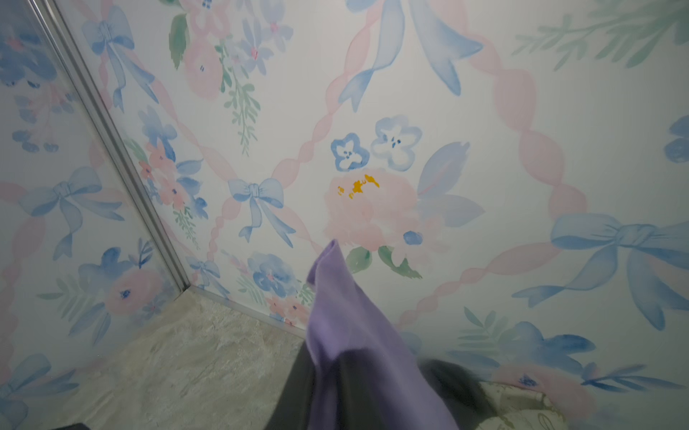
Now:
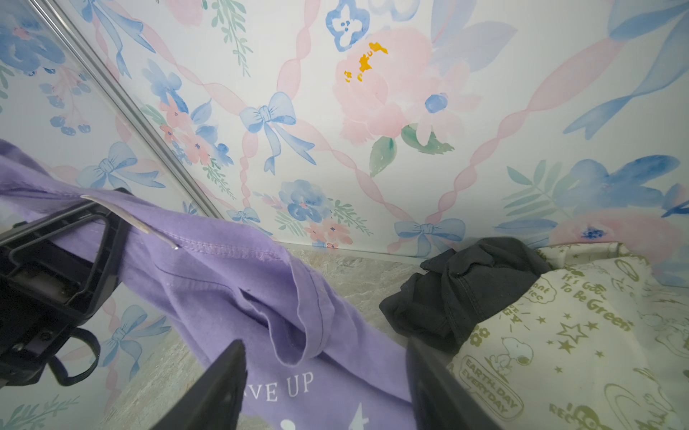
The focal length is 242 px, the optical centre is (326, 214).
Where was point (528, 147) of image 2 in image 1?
[483, 297]
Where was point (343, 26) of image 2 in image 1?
[346, 154]
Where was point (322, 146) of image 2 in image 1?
[303, 234]
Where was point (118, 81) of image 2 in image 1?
[108, 110]
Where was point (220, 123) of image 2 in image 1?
[205, 181]
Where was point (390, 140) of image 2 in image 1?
[367, 252]
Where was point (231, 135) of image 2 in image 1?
[214, 195]
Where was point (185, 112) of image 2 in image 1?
[172, 160]
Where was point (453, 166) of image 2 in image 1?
[418, 290]
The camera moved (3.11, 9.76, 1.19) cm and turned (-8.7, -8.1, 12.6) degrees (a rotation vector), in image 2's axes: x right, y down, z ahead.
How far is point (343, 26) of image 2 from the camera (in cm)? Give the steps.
Same point in image 1: (346, 154)
Lens distortion: small, but non-square pixels can throw off triangulation
Depth by eye: about 34.7 cm
